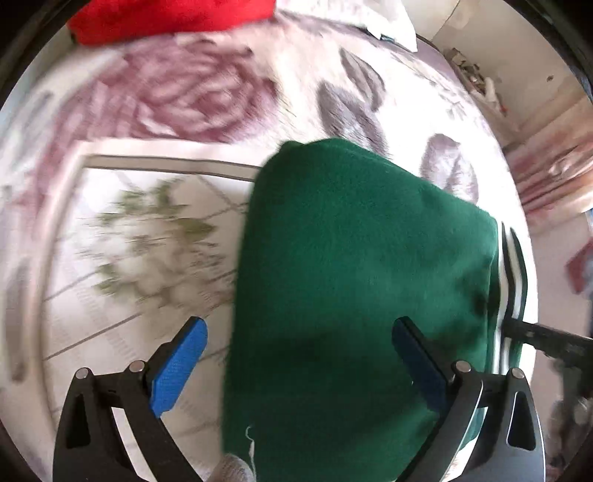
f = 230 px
Which is the more distant of the spot at pixel 422,153 and the floral bedspread at 185,96?
spot at pixel 422,153

Give me the depth of the spot at pixel 465,182. I need it in inches. No need to be exact. Just the number.
13

For this image, determine the depth of the green garment at 355,281. I need it in inches. No need to be exact. Just the number.
5

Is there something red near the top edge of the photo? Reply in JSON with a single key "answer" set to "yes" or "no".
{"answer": "yes"}

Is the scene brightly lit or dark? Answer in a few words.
Brightly lit

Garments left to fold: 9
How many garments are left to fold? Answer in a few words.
9 garments

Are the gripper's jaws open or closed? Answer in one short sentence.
The gripper's jaws are open.

For this image, determine the depth of the spot at pixel 406,119. I need it in inches. No need to be exact. Just the number.
13

